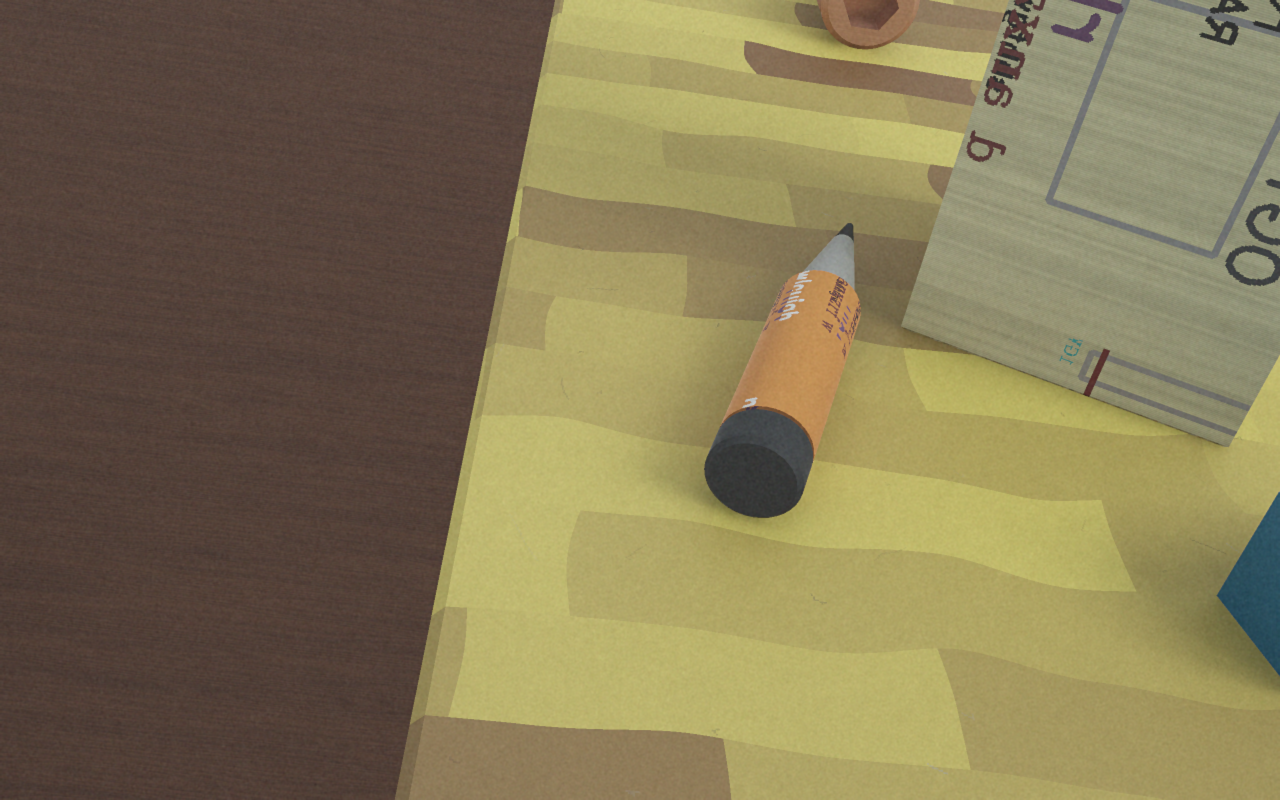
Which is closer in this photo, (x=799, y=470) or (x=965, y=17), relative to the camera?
(x=799, y=470)

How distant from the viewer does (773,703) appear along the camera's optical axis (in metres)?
0.19

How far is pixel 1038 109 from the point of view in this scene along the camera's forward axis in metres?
0.25

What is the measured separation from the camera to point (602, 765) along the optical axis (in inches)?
7.10

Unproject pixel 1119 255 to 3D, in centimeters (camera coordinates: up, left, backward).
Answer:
(2.8, -9.4, -25.4)

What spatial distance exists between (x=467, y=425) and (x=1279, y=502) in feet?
4.77

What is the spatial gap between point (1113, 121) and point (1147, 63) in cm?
1.2

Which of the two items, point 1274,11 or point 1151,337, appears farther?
point 1151,337

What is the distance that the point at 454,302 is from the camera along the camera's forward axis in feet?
6.06

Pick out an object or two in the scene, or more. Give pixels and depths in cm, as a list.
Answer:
- marker [787, 388]: 22.9 cm

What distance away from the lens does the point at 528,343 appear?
0.846 ft

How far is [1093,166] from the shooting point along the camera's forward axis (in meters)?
0.25

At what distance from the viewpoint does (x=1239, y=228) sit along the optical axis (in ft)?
0.79

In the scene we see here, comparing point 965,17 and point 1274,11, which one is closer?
point 1274,11

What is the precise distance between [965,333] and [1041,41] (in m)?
0.06

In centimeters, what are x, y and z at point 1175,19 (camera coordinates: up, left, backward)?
(6.7, -9.5, -22.9)

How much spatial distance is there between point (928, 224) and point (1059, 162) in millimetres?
76

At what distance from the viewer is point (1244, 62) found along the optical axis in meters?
0.23
